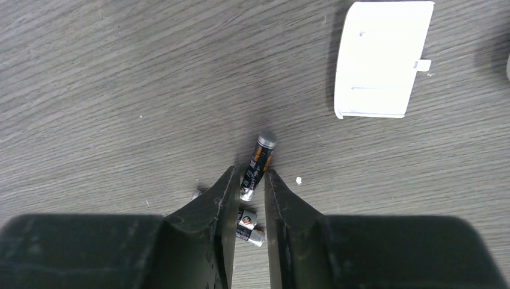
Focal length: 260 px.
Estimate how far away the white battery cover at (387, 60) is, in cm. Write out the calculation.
True size ≈ 4.0 cm
Endpoints: (337, 57), (430, 63)
Apparent size = √((430 − 337)² + (63 − 57)²) = 93 px
Depth = focal length × true size ÷ apparent size = 260 × 4.0 ÷ 93 = 11.2 cm
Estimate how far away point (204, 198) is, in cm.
9.7
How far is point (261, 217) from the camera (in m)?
0.167
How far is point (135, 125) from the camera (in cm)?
14.9
